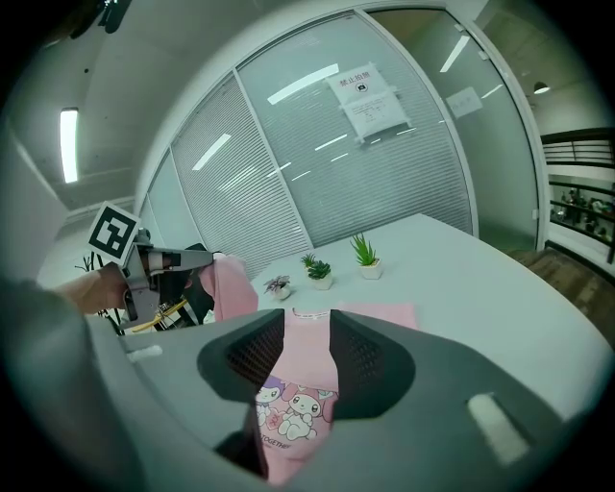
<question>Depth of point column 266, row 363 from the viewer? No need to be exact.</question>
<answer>~8 cm.</answer>
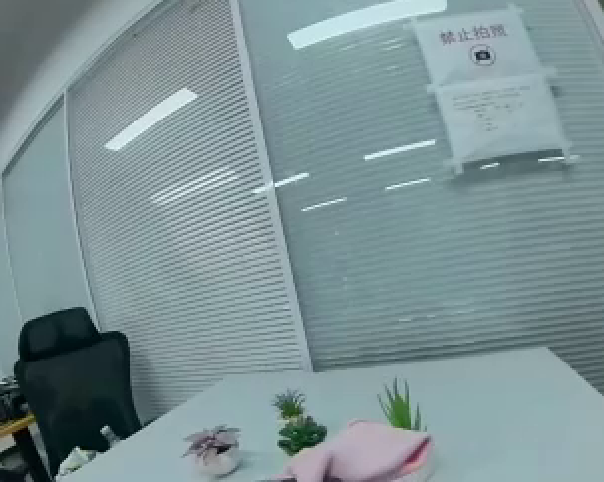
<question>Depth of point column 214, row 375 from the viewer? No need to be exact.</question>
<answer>~104 cm.</answer>
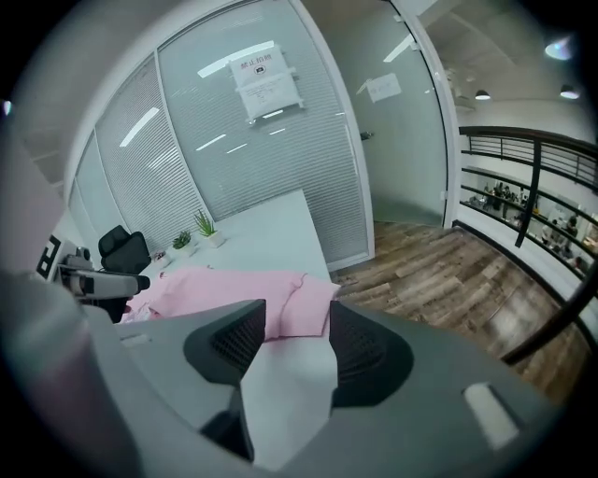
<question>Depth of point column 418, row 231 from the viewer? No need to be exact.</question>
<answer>~122 cm.</answer>
